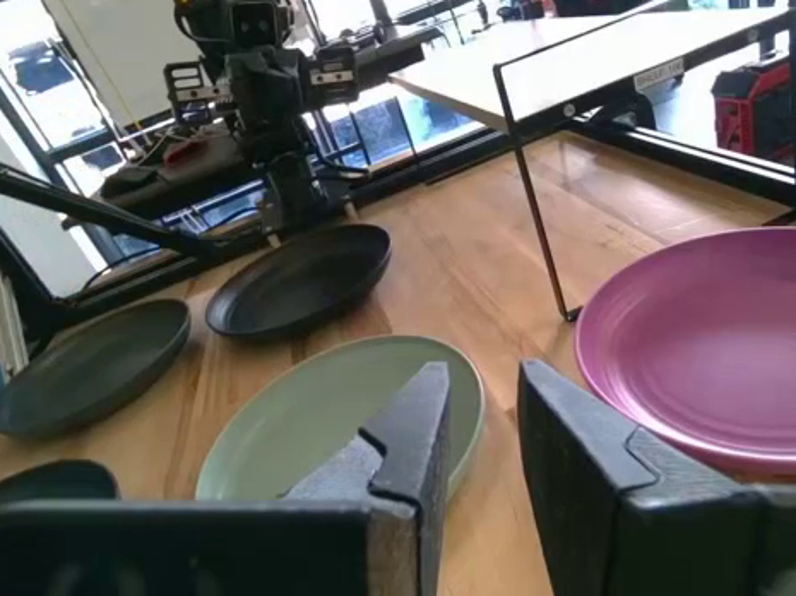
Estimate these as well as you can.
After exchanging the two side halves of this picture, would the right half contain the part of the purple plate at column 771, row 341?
No.
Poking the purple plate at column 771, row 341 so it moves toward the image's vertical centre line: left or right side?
Right.
